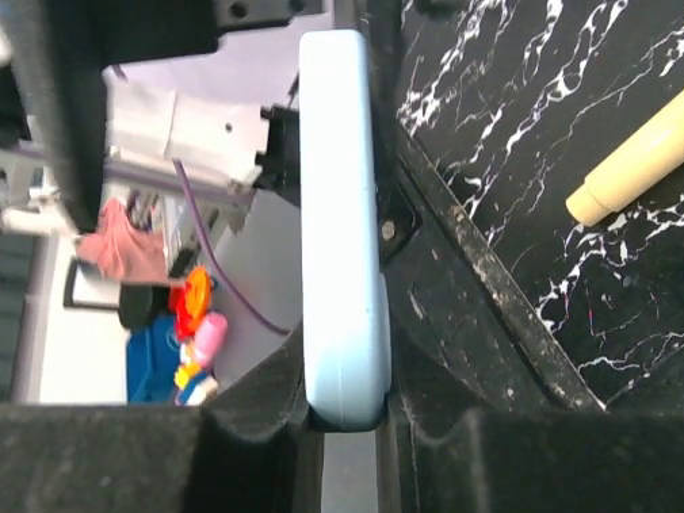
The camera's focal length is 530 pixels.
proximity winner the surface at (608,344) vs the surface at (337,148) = the surface at (337,148)
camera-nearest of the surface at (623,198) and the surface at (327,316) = the surface at (327,316)
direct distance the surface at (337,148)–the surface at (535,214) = 36 cm
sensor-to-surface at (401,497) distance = 6 cm
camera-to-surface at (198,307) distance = 89 cm
